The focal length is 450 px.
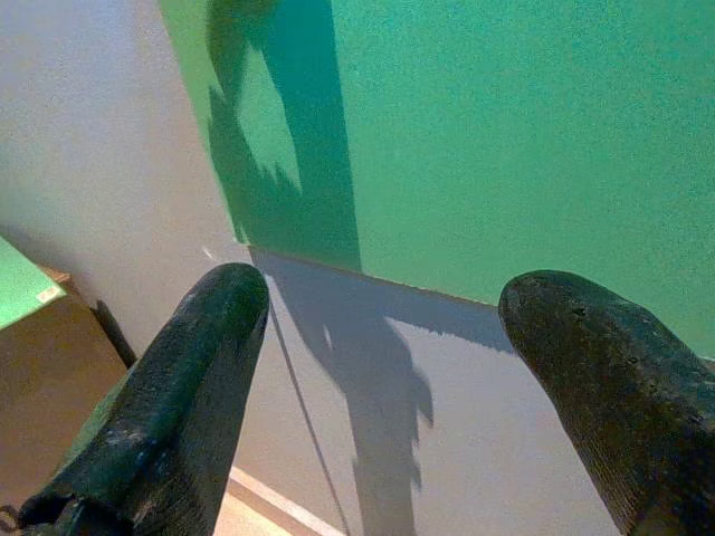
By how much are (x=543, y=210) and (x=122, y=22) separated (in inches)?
12.39

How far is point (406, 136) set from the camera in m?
0.225

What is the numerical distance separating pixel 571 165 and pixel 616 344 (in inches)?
5.46

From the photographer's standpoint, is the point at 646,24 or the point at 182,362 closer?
the point at 182,362

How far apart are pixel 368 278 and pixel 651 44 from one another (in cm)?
20.6

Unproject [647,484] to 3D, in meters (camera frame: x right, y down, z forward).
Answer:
(0.040, 0.031, 0.063)

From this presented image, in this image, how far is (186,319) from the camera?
75 mm

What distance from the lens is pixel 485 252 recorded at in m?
0.234

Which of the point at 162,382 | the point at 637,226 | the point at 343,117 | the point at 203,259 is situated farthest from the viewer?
the point at 203,259

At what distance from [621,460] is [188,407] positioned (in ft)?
0.211

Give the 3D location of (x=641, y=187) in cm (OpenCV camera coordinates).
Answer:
(11.2, -2.9, 17.8)

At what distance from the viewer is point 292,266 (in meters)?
0.359

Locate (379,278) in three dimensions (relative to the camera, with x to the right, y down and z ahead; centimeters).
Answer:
(1.4, 1.2, 30.8)

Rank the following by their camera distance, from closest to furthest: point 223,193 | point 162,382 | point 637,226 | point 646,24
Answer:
1. point 162,382
2. point 646,24
3. point 637,226
4. point 223,193

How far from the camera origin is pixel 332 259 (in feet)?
1.010

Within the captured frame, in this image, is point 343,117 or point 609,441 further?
point 343,117

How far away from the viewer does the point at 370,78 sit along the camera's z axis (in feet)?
0.722

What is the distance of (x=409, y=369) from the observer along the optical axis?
351 mm

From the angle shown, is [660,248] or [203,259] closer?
[660,248]

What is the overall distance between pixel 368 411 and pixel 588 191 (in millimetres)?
303

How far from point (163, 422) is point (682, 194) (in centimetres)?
19.3

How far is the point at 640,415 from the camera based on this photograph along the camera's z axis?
0.063 m

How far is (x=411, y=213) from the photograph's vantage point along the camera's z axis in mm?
248
